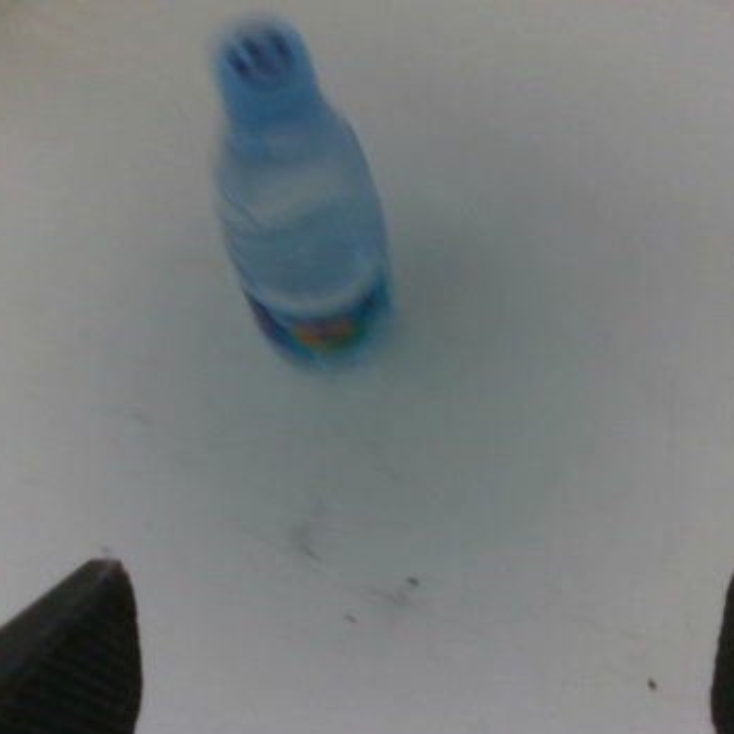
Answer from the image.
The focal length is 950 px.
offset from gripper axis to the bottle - left 3.4 cm and up 1.2 cm
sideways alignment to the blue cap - left 4.3 cm
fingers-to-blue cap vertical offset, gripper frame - up 6.0 cm
